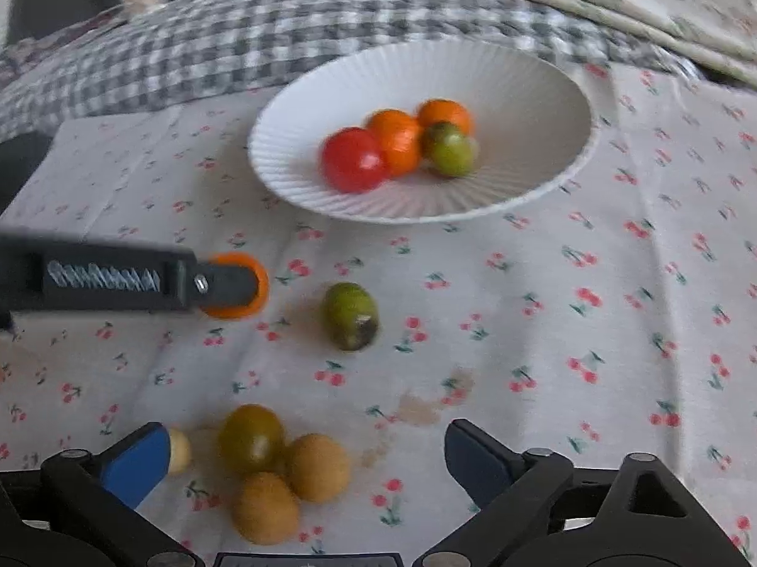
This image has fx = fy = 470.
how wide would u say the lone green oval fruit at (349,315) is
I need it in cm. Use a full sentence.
Width-wise, the lone green oval fruit at (349,315) comes in at 2.5 cm.
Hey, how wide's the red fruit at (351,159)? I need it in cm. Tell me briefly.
For the red fruit at (351,159), the width is 3.4 cm.
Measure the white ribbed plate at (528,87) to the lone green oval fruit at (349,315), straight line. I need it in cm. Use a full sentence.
The distance of the white ribbed plate from the lone green oval fruit at (349,315) is about 20.7 cm.
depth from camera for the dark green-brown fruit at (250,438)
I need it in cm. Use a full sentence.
Judging by eye, the dark green-brown fruit at (250,438) is 18.2 cm from the camera.
